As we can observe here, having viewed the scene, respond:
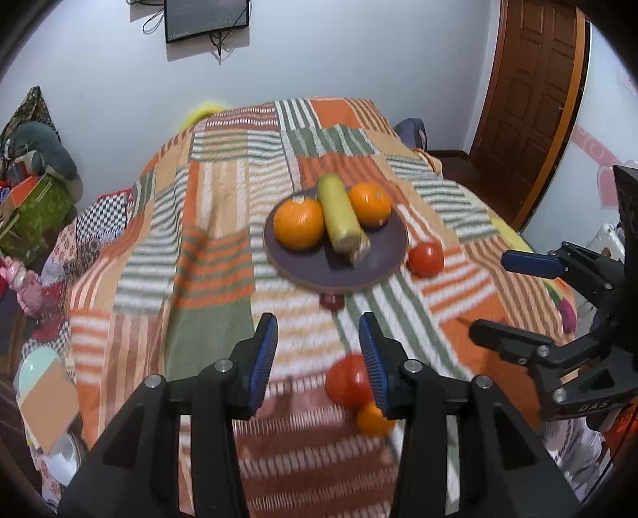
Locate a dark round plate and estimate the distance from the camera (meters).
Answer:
(375, 267), 0.298 meters

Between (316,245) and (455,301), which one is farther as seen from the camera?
(316,245)

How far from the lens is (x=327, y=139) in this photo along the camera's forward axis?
51.4 cm

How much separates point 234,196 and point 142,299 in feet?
0.762

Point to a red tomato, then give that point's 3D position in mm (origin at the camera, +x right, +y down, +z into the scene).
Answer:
(426, 259), at (127, 3, 274)

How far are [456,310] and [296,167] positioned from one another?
362mm

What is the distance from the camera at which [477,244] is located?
33.9 cm

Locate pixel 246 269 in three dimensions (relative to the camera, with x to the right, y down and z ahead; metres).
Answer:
(-0.089, 0.015, 0.291)

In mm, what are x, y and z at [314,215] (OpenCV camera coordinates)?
(-7, -50, 292)

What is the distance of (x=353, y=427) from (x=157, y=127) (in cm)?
143.8

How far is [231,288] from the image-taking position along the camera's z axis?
28.0 cm

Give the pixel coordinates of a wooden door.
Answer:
(530, 99)

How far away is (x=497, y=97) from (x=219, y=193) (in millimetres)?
2248

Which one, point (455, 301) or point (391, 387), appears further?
point (455, 301)

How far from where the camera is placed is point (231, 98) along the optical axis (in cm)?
102.3

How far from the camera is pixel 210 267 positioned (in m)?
0.303

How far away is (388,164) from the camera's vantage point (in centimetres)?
49.0

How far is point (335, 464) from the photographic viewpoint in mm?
145

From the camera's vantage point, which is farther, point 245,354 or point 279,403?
point 279,403

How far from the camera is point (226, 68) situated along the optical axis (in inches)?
34.92
